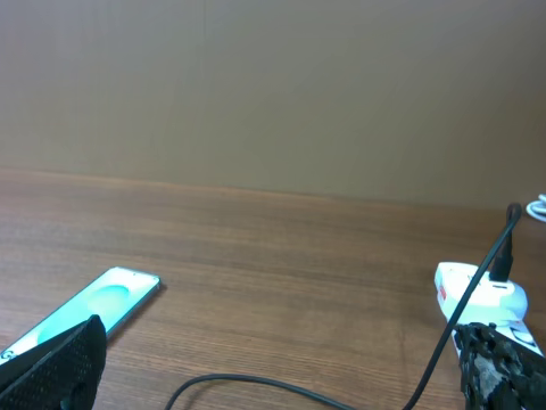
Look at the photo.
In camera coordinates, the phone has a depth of 372 millimetres.
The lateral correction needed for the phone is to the left.
